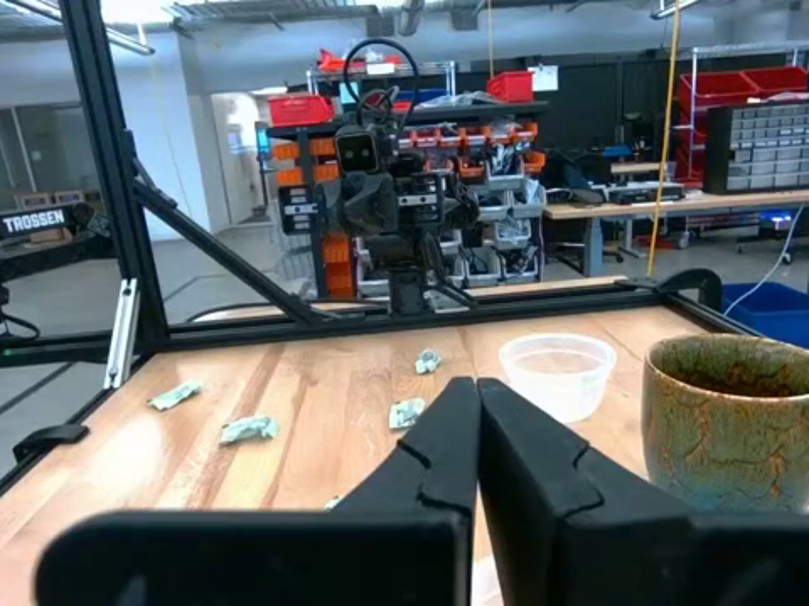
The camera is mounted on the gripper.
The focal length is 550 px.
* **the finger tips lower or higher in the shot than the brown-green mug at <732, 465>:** higher
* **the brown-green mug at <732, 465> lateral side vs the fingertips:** right
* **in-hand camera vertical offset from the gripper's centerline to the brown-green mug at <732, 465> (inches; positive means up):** -5
